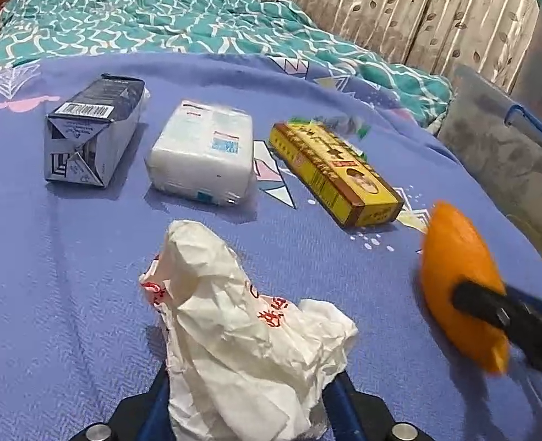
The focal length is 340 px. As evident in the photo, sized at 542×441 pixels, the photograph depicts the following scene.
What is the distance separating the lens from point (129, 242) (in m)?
0.167

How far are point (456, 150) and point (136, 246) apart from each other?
0.694 metres

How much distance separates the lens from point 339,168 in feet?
0.859

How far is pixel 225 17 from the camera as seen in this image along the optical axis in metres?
1.324

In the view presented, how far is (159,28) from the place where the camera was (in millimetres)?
889

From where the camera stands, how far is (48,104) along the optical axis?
0.939ft

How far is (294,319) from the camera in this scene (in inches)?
4.12

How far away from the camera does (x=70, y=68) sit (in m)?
0.363

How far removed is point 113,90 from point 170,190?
0.299 feet

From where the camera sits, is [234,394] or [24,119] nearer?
[234,394]

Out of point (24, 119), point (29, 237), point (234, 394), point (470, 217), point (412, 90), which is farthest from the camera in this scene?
point (412, 90)

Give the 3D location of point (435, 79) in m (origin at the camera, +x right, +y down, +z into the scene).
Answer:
(0.470, -0.428, 0.839)

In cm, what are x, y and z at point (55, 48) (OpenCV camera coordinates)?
(-47.2, -42.7, 58.9)

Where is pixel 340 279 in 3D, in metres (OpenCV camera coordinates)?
(0.041, 0.034, 0.196)

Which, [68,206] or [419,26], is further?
[419,26]

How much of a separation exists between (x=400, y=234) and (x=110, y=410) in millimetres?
241

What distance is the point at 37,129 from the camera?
0.241 metres

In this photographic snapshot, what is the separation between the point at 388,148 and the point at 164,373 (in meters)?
0.424

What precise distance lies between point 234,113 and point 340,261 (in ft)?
0.459

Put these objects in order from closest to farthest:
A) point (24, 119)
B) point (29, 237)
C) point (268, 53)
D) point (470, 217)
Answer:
1. point (29, 237)
2. point (24, 119)
3. point (470, 217)
4. point (268, 53)

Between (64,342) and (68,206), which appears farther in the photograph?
(68,206)

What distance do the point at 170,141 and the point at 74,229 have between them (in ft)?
0.254

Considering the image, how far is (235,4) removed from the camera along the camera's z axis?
160.1 cm
